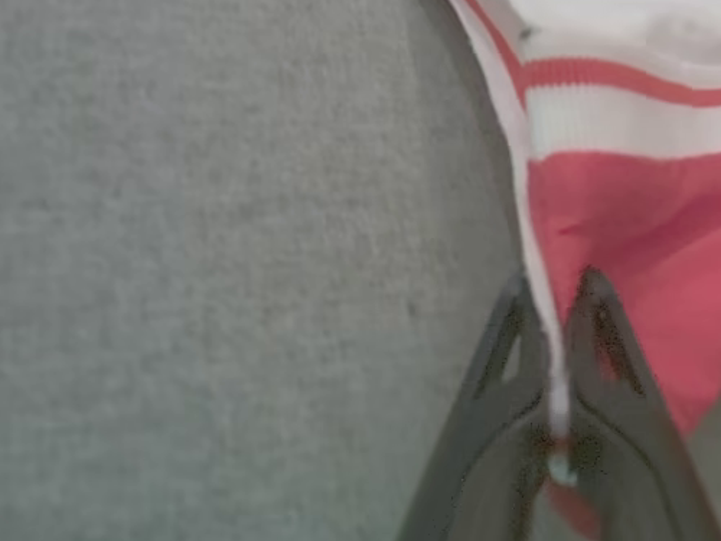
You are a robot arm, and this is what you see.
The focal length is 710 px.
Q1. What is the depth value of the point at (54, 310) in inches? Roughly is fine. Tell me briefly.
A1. Depth: 5 inches.

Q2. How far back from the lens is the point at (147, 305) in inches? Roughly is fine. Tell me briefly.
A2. Roughly 5 inches from the viewpoint.

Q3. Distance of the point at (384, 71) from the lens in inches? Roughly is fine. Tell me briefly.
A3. Depth: 6 inches.

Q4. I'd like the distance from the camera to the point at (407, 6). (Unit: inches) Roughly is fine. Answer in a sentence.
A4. It's 6 inches away.

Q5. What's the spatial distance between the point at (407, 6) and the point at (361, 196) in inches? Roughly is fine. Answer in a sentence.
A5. The distance is about 2 inches.

